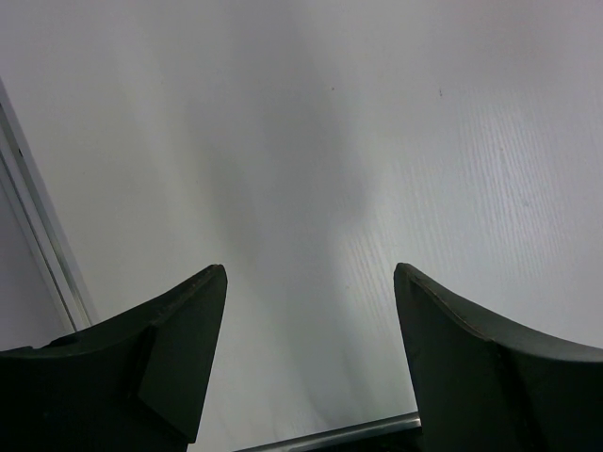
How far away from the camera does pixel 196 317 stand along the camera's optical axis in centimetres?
11.3

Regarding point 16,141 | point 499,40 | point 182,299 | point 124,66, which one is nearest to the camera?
point 182,299

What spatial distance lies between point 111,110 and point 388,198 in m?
0.245

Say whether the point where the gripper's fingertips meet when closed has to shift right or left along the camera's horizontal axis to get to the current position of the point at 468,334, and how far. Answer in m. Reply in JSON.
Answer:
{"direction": "right", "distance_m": 0.034}

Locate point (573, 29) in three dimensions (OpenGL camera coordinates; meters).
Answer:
(0.202, 0.149, -0.276)

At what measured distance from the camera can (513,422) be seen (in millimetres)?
64

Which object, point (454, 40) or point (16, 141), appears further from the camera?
point (16, 141)

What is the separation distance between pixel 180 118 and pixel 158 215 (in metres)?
0.086

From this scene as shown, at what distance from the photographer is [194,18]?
291mm

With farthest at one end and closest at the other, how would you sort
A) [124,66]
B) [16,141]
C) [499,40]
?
[16,141], [124,66], [499,40]

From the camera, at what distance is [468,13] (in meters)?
0.278

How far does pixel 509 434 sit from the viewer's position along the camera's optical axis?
0.221 ft

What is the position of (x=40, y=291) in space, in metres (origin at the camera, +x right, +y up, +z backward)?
(-0.272, -0.067, -0.373)

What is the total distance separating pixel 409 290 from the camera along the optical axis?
0.127m

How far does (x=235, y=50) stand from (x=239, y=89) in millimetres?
31

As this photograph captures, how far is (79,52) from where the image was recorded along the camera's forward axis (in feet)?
0.988

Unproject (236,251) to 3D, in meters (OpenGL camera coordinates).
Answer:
(-0.062, -0.022, -0.325)

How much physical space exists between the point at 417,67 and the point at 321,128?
89 mm

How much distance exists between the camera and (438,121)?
0.965 feet

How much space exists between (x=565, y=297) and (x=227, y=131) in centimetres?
32.1

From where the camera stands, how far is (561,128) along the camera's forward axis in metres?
0.289

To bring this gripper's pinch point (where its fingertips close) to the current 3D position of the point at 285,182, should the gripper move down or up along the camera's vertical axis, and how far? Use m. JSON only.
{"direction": "up", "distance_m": 0.056}

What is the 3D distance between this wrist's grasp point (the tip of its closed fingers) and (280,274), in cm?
18.0

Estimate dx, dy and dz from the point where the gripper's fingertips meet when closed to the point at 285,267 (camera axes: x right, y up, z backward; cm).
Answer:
(-1.9, -1.7, -17.6)

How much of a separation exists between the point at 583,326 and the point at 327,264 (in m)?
0.230

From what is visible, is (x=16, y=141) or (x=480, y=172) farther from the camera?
(x=16, y=141)

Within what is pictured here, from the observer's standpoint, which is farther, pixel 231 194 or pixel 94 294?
pixel 94 294
